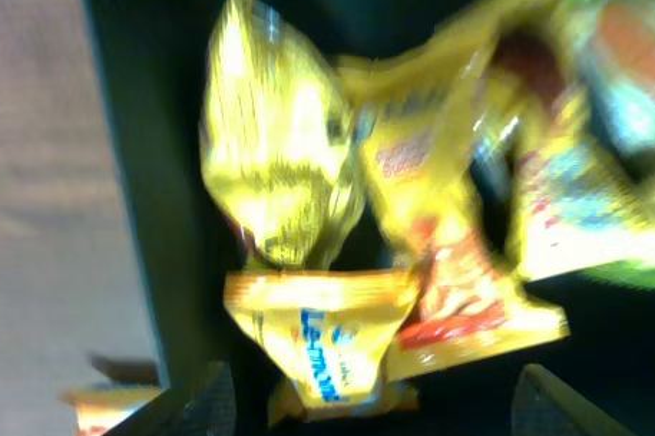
In a horizontally flipped copy of this photo, which side would the green-edged packet at (647, 151) be on compared with the orange-red packet at (450, 287), right or left? Left.
Going left to right through the image, is the crinkled yellow foil packet at (278, 151) the first of the green-edged packet at (647, 151) and the crinkled yellow foil packet at (278, 151) you would count? Yes.
Measured horizontally, which is nearer the right border of the photo: the crinkled yellow foil packet at (278, 151) or the orange-red packet at (450, 287)? The orange-red packet.
Picture a shutter sliding down over the image from the top. Which gets covered first: the orange-red packet at (450, 287) or the green-edged packet at (647, 151)? The green-edged packet.
